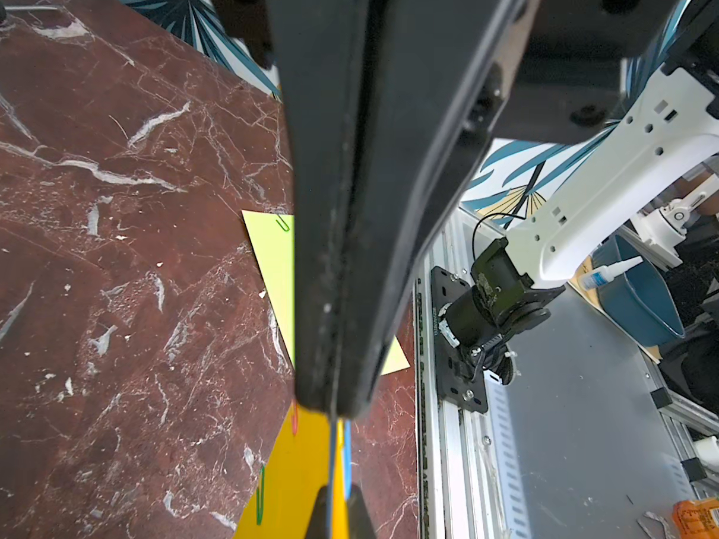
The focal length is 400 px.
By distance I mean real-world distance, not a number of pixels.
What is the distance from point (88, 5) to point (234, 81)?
19.9 cm

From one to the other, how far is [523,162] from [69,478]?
74.2 centimetres

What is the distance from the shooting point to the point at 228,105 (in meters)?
0.558

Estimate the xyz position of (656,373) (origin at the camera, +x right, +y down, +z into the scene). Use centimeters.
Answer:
(58.3, 19.3, 81.8)

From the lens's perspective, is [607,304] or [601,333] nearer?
[601,333]

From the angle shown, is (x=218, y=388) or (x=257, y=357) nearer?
(x=218, y=388)

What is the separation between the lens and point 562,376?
0.629m

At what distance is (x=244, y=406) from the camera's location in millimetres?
335

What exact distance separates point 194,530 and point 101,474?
0.237 feet

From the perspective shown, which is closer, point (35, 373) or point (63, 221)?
point (35, 373)

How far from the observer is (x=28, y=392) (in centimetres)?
25.6

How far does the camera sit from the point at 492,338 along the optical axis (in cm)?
49.2

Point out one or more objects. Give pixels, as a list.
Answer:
- green paperclip (260, 492)
- blue paperclip (347, 455)
- red paperclip (295, 418)

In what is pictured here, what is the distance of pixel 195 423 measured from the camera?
0.305m

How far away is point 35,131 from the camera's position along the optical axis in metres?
0.366

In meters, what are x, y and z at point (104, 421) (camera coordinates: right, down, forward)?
(-0.181, 0.101, 0.272)

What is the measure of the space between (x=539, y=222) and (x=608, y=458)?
0.372m

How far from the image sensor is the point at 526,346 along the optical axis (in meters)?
0.621
